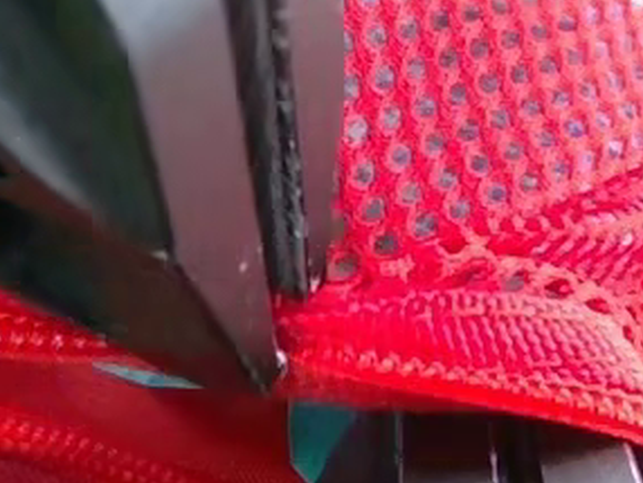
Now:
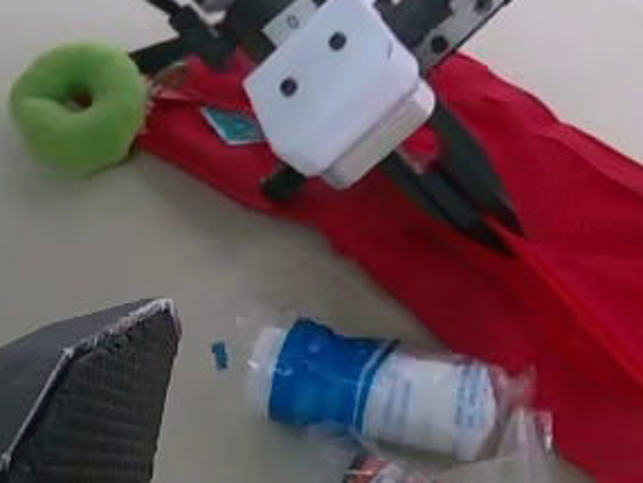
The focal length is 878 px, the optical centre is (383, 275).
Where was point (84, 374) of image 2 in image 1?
on the gripper
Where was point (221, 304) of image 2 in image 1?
out of view
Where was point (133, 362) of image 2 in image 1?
on the gripper
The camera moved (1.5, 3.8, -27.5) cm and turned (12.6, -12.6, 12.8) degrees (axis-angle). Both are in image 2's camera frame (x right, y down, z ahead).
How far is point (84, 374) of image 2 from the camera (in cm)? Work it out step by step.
Match in image 1: it moves with the camera, so can't triangulate
Depth ≈ 7.7 cm
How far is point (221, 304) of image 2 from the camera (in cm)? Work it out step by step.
Match in image 1: out of view, so can't triangulate
Depth ≈ 34.8 cm
